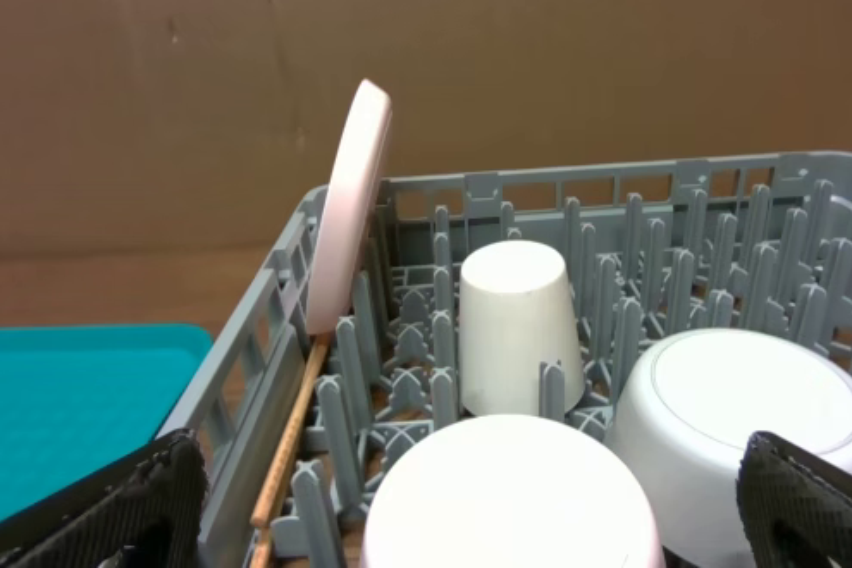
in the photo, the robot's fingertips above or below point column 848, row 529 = Above
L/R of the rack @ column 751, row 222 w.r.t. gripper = Right
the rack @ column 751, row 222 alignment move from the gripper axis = 232 millimeters to the right and 96 millimeters down
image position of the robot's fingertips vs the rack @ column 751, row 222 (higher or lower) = Lower
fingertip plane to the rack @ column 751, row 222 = 363 millimeters
